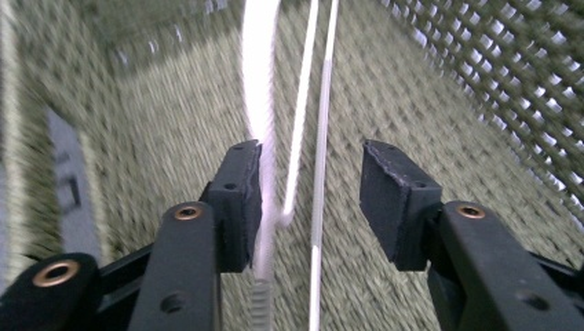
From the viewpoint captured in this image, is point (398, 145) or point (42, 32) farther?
point (398, 145)

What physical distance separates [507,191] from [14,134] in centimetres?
26.1

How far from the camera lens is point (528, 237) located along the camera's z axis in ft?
0.617

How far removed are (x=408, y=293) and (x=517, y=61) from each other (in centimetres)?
15.9

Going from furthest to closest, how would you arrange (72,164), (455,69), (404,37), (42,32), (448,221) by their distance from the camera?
1. (404,37)
2. (455,69)
3. (42,32)
4. (72,164)
5. (448,221)

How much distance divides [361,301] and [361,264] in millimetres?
22

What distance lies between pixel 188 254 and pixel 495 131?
23.6 centimetres

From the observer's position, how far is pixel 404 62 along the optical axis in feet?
0.818

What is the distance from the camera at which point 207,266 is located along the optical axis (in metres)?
0.057

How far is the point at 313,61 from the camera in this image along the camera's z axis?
0.255 meters

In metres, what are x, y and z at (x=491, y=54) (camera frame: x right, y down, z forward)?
(0.134, -0.075, 0.201)

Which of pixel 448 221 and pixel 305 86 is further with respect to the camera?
pixel 305 86

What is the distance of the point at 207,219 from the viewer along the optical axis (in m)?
0.072

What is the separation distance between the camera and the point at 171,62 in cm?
26.1

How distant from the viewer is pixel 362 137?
22.4cm

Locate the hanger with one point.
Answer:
(259, 83)

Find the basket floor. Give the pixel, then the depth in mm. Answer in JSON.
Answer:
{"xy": [413, 104], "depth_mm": 232}

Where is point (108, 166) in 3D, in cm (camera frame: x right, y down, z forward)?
(-10.2, 0.0, 16.5)

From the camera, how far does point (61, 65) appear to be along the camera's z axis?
15.6 cm
